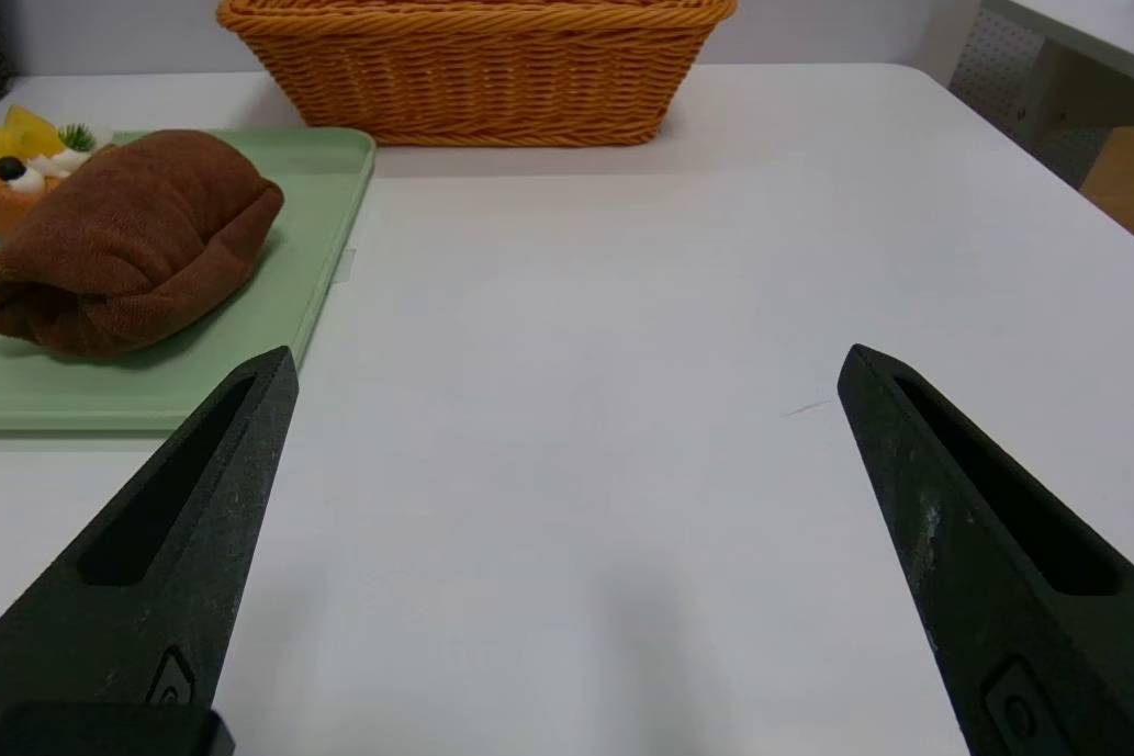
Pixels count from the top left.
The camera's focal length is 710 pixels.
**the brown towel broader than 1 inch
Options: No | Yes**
Yes

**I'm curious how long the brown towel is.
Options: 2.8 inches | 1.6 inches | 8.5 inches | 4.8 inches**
4.8 inches

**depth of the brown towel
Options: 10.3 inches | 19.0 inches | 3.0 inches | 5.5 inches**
10.3 inches

